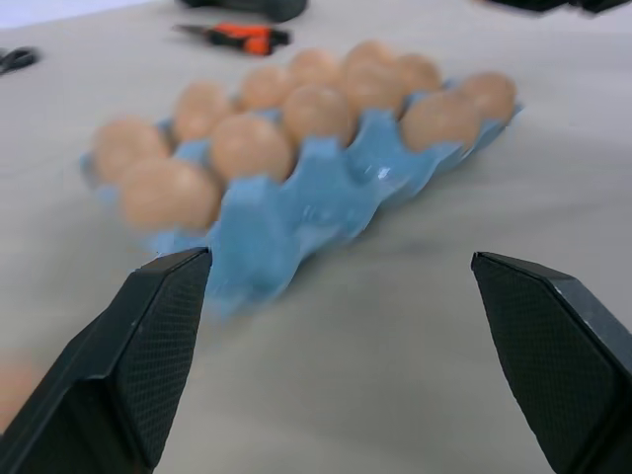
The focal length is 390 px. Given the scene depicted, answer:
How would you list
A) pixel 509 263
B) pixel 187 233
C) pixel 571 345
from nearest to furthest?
pixel 571 345, pixel 509 263, pixel 187 233

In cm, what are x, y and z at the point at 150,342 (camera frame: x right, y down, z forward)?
(-2.8, 1.8, 6.5)

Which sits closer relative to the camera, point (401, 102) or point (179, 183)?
point (179, 183)

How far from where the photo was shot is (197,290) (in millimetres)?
91

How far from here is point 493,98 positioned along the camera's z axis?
0.755ft

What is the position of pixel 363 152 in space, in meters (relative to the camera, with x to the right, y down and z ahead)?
(0.027, -0.048, 0.215)

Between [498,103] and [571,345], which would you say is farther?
[498,103]

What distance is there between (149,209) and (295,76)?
0.142 meters

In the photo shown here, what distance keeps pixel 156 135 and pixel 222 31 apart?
0.289m

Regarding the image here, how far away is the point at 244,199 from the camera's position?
6.59 inches

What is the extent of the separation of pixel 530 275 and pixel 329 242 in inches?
4.05

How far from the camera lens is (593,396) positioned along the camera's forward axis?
6.1 centimetres

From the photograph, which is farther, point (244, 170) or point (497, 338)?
point (244, 170)

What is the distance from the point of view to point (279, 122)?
21.1cm

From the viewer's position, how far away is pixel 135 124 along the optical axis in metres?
0.199

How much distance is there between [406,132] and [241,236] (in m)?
0.111

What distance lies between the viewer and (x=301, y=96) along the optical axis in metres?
0.205

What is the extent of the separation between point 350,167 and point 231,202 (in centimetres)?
7.2

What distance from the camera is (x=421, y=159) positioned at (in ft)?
0.679

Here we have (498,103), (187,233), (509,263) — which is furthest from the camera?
(498,103)

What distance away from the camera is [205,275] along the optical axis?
0.099 metres

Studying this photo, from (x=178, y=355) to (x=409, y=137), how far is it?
0.176 meters

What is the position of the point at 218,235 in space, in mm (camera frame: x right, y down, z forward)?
(-41, -1, 166)
